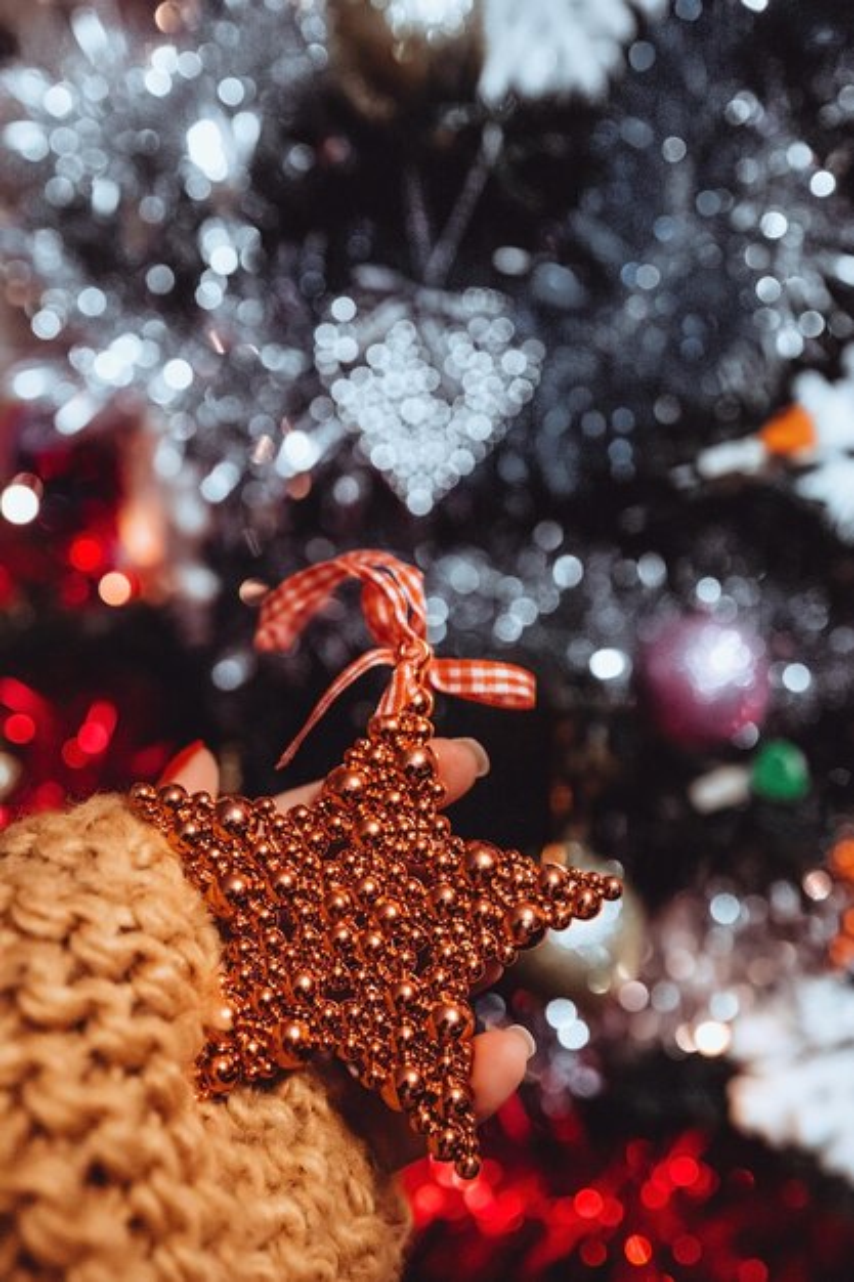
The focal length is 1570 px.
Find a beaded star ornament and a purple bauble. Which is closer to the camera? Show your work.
Beaded star ornament: at (365, 883), depth ≈ 41.5 cm
Purple bauble: at (703, 680), depth ≈ 56.4 cm
Depths: 41.5 < 56.4
Closer: beaded star ornament
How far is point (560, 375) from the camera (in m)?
0.577
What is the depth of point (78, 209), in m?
0.577
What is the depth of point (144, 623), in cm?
61.6
